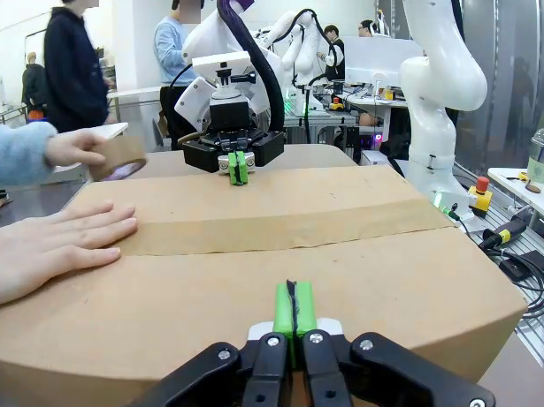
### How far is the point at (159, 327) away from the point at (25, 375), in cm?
I'd say 8.8cm.

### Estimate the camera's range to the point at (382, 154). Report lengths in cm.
Roughly 224.8cm.

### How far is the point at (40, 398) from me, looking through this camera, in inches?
Around 5.1in.

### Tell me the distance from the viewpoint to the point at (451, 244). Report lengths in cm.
Approximately 21.6cm.

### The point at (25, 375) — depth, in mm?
Approximately 118mm.

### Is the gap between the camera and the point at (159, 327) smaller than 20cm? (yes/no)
yes

